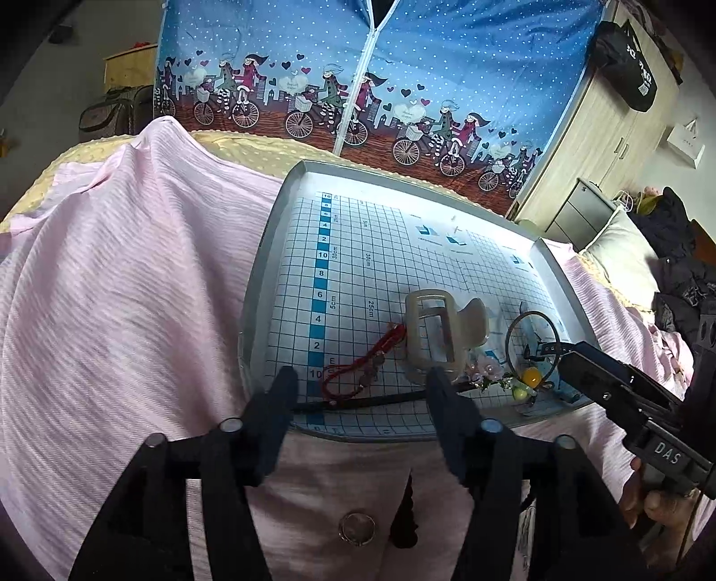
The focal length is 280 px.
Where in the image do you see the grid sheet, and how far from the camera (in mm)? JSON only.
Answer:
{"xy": [358, 277], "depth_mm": 214}

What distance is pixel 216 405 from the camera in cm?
12.0

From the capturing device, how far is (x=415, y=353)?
0.514 feet

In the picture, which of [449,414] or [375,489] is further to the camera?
[375,489]

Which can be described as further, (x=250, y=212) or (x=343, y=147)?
(x=343, y=147)

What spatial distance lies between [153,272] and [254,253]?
78 mm

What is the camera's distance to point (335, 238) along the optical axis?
0.231 metres

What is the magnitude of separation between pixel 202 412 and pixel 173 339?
0.144ft

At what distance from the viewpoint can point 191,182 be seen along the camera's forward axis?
201mm

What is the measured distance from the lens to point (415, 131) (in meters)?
0.751

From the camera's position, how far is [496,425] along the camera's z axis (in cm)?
7.2

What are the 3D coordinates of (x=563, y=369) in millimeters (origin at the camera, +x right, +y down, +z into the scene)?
(121, 41, 127)

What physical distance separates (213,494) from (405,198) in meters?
0.306

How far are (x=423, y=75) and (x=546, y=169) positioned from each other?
680mm

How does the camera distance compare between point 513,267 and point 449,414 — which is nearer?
point 449,414

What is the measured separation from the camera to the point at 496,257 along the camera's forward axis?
1.009ft

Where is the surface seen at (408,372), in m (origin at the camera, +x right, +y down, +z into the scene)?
(0.032, 0.048, 0.178)

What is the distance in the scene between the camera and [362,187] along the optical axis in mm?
278
